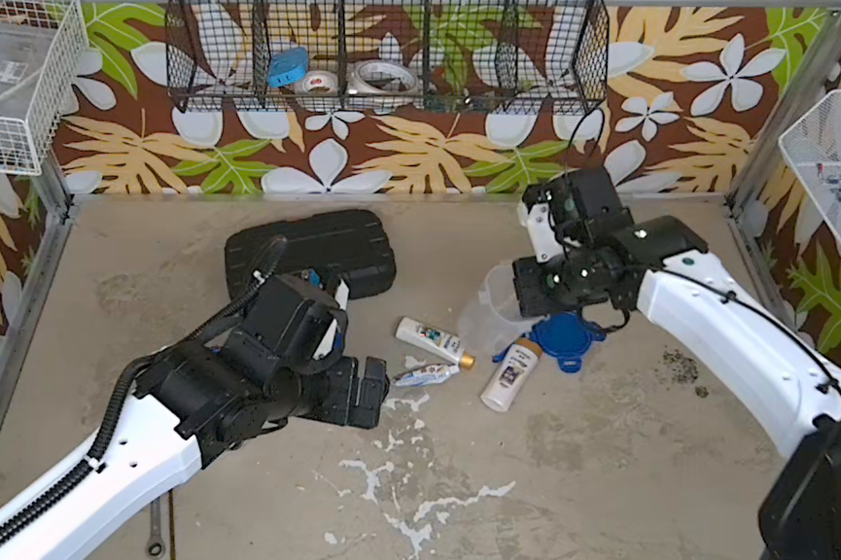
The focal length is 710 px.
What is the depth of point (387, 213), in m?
1.22
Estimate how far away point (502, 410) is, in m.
0.97
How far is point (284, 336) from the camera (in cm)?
56.5
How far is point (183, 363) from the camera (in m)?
0.53
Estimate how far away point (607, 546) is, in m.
0.87
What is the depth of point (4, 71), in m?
0.88
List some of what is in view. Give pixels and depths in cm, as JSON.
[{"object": "black wire basket back", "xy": [477, 34], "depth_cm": 99.0}, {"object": "white tape roll in basket", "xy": [378, 72], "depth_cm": 100.3}, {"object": "blue tape roll in basket", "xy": [288, 66], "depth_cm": 97.5}]
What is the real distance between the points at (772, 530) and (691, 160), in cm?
83.6
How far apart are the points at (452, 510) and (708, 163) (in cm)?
75.6
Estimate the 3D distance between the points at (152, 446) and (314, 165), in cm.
80.6
